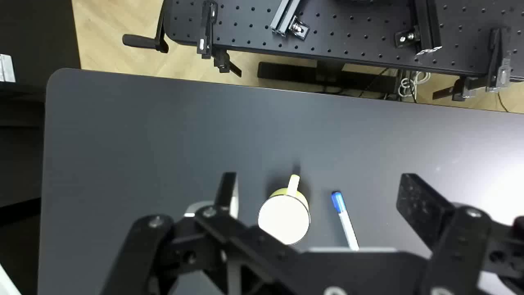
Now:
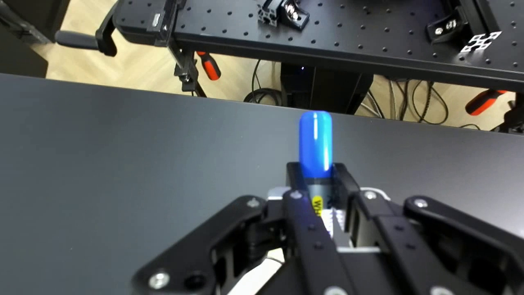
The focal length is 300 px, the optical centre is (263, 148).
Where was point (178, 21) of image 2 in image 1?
[214, 34]
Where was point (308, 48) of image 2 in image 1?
[309, 54]
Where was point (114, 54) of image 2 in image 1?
[166, 51]
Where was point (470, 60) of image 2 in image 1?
[422, 61]
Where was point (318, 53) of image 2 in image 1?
[316, 56]
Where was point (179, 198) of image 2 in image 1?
[231, 155]
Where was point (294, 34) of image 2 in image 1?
[299, 43]
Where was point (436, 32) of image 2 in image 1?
[401, 39]
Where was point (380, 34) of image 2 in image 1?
[360, 40]
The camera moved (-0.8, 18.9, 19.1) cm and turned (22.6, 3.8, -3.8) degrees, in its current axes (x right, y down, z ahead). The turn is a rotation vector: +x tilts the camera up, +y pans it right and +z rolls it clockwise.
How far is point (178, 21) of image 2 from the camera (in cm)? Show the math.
In image 1: (214, 34)
Lens distortion: small
Corrected for the turn = (214, 34) rotated by (-22.6, -3.8, 3.8) degrees = (201, 153)
Disparity in y = 153 - 21 = 132 px
Pixels from centre = 153 - 148 = 5 px
Depth = (focal length * move down - pixels from centre * move ahead) / disparity = (300 * 18.9 - 5 * 19.1) / 132 = (5670 - 95.5) / 132 = 5574.5 / 132 = 42.2 cm
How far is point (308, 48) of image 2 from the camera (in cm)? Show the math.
In image 1: (309, 54)
Lens distortion: small
Corrected for the turn = (309, 54) rotated by (-22.6, -3.8, 3.8) degrees = (289, 178)
Disparity in y = 178 - 48 = 130 px
Pixels from centre = 178 - 148 = 30 px
Depth = (focal length * move down - pixels from centre * move ahead) / disparity = (300 * 18.9 - 30 * 19.1) / 130 = (5670 - 573) / 130 = 5097 / 130 = 39.2 cm
